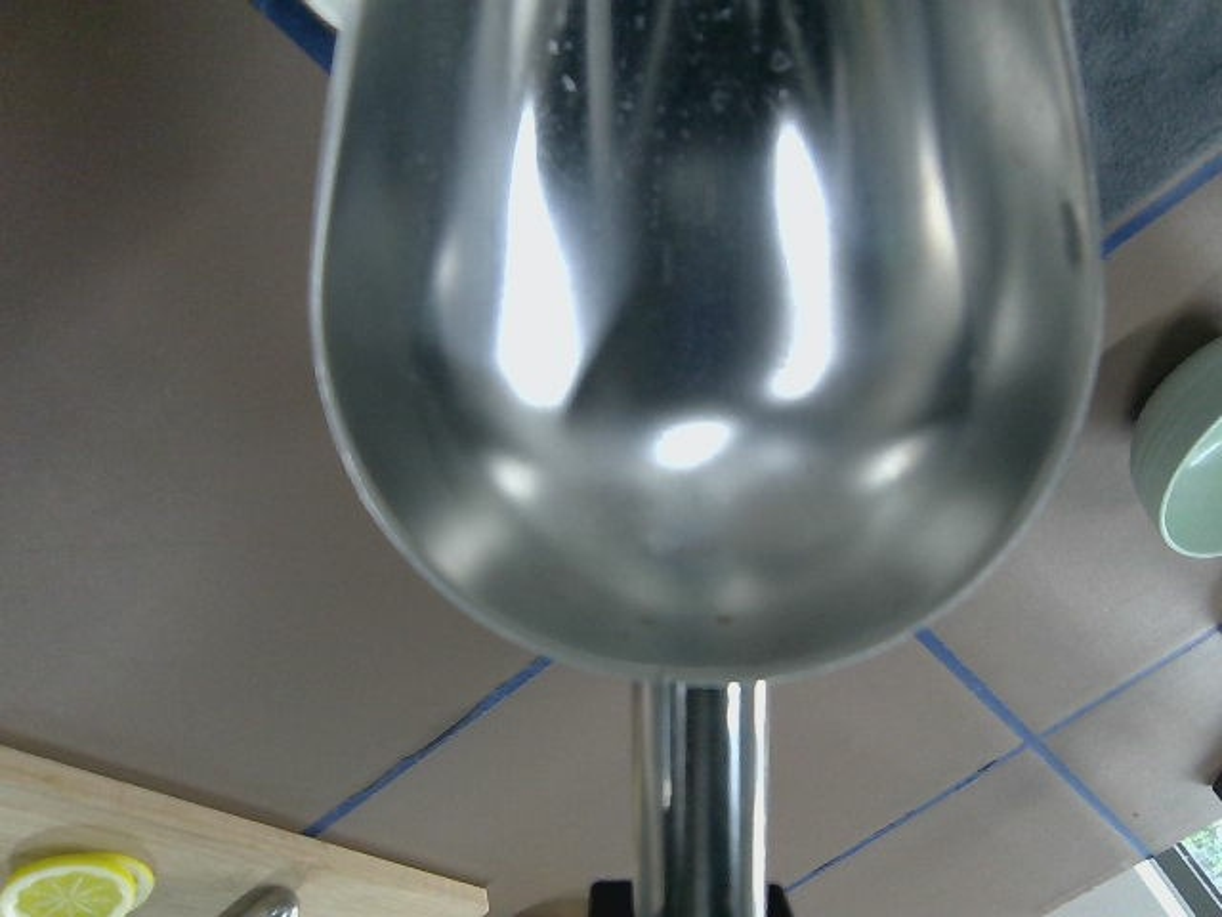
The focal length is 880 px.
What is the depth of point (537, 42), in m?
0.134
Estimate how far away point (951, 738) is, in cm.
64.1
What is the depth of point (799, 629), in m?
0.125
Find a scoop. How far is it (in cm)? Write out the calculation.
Pixel: (711, 304)
Endpoints: (344, 458), (1060, 458)
Size in pixels = 1060 − 344 = 716 px
Actual size ≈ 11.7 cm
Depth = focal length × actual size / size in pixels = 880 × 11.7 / 716 = 14.4 cm
